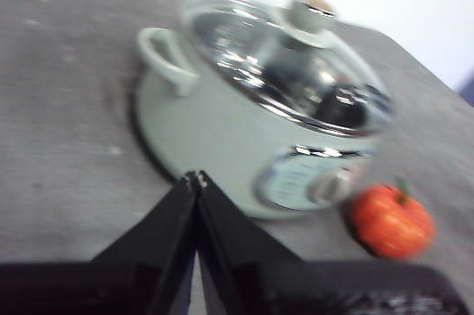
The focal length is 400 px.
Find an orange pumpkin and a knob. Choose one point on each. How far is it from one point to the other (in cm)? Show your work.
Orange pumpkin: at (391, 222), depth ≈ 41.8 cm
Knob: at (332, 187), depth ≈ 34.3 cm
Gap in the image plane ≈ 10.0 cm
Depth gap = 41.8 - 34.3 = 7.5 cm
Straight-line distance = √(gap in the image plane² + depth gap²) = √(10.0² + 7.5²) = 12.5 cm
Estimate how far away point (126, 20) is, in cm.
63.1
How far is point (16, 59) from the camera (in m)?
0.454
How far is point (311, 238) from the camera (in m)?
0.416
